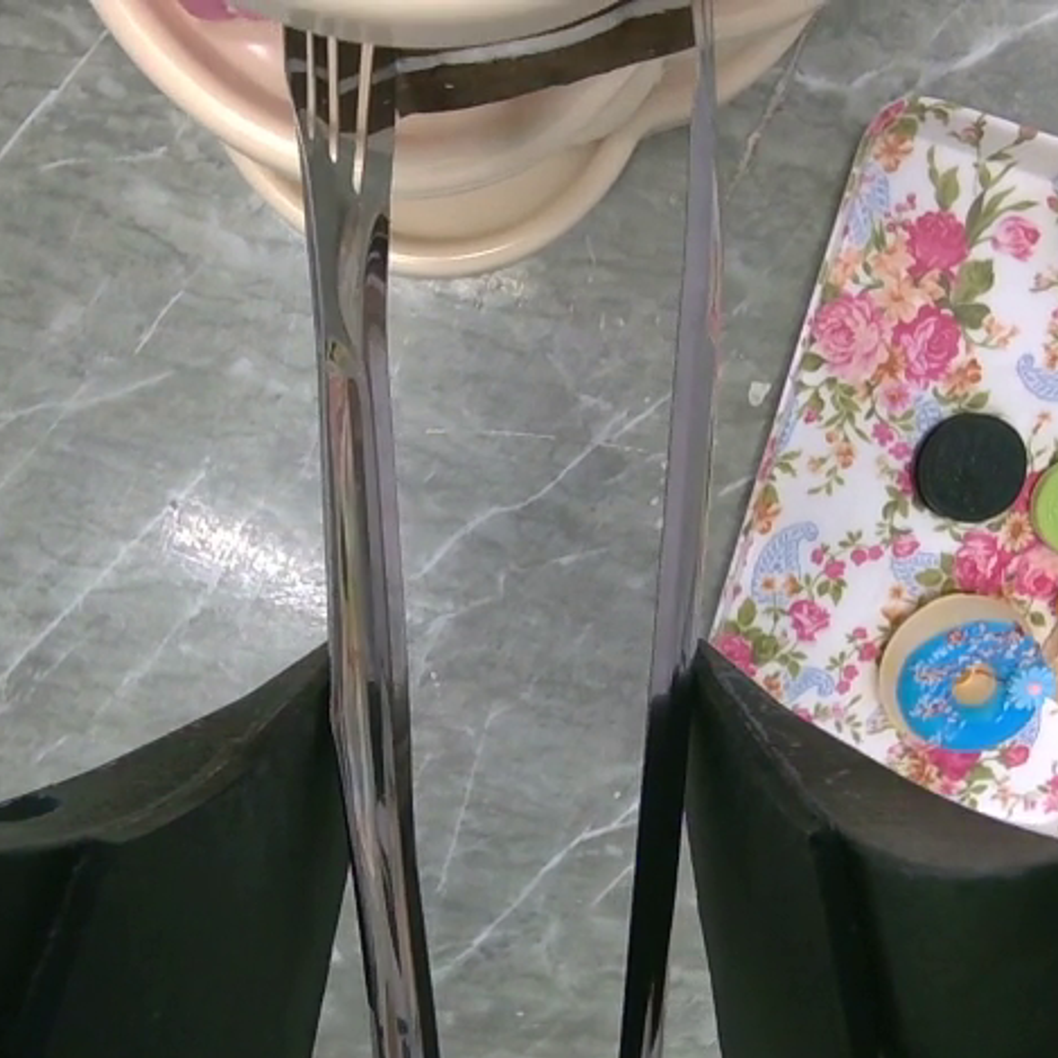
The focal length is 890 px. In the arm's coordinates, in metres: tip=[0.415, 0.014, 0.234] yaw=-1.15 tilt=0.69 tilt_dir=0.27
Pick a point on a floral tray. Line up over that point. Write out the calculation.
Floral tray: pixel (957, 298)
Where the gripper would land: (484, 483)
Gap right in the image ≈ 0.192 m
Gap up in the image ≈ 0.077 m
Image right, in the arm's axes = (cos(yaw), sin(yaw)) = (cos(-1.15), sin(-1.15)) = (0.408, -0.913)
Image up, in the arm's axes = (-sin(yaw), cos(yaw)) = (0.913, 0.408)
Move = gap right * image right + gap up * image up = 0.192 * (0.408, -0.913) + 0.077 * (0.913, 0.408) = (0.149, -0.144) m
New position = tip + move = (0.415, 0.014) + (0.149, -0.144) = (0.564, -0.130) m
Distance to move = sqrt(0.149^2 + (-0.144)^2) = 0.207 m
Lined up before moving (within 0.02 m)? 0.207 >= 0.02, so no
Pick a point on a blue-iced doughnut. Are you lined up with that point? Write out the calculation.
Blue-iced doughnut: pixel (998, 648)
Where the gripper would land: (484, 483)
Gap right in the image ≈ 0.209 m
Gap up in the image ≈ -0.064 m
Image right, in the arm's axes = (cos(yaw), sin(yaw)) = (cos(-1.15), sin(-1.15)) = (0.408, -0.913)
Image up, in the arm's axes = (-sin(yaw), cos(yaw)) = (0.913, 0.408)
Move = gap right * image right + gap up * image up = 0.209 * (0.408, -0.913) + (-0.064) * (0.913, 0.408) = (0.027, -0.217) m
New position = tip + move = (0.415, 0.014) + (0.027, -0.217) = (0.442, -0.203) m
Distance to move = sqrt(0.027^2 + (-0.217)^2) = 0.219 m
Lined up (within 0.02 m)? 0.219 >= 0.02, so no
